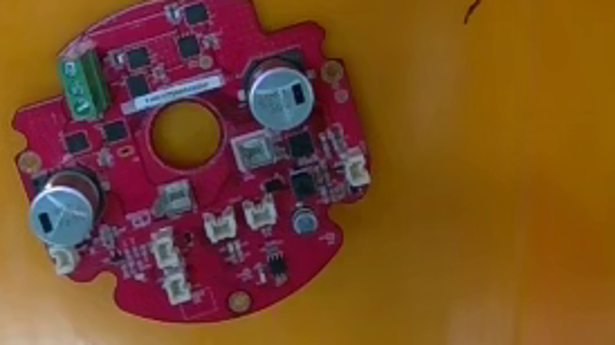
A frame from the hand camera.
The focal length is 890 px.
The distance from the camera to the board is 240 mm.
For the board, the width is 88 mm.
